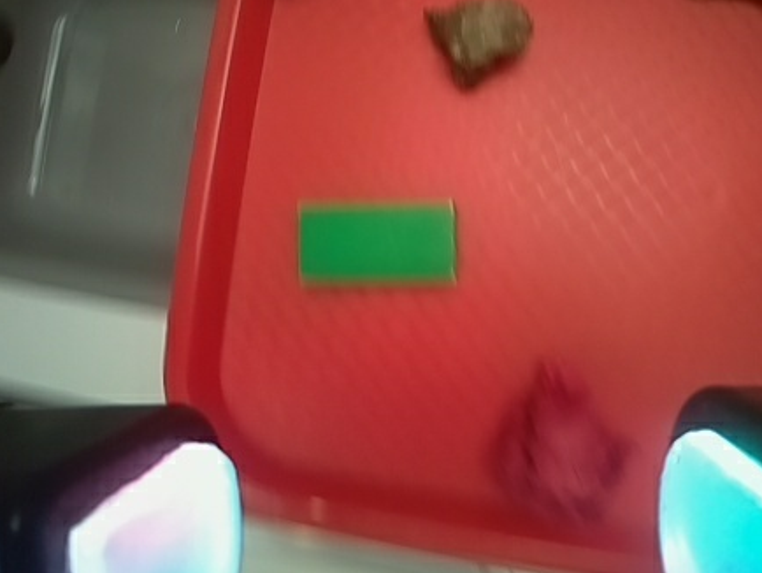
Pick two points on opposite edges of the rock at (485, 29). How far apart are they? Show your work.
Physical size ≈ 3.5 cm
Edges: (443, 52), (523, 9)
Apparent size = √((523 - 443)² + (52 - 9)²) = 91 px
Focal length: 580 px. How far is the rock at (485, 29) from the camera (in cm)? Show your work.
Depth = focal length · physical size / apparent size = 580 · 3.5 / 91 = 22.3 cm
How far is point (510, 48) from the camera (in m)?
0.221
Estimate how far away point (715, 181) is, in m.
0.232
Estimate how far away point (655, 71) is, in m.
0.235
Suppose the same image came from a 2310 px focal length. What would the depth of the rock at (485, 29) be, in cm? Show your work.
Depth = focal length · physical size / apparent size = 2310 · 3.5 / 91 = 88.8 cm
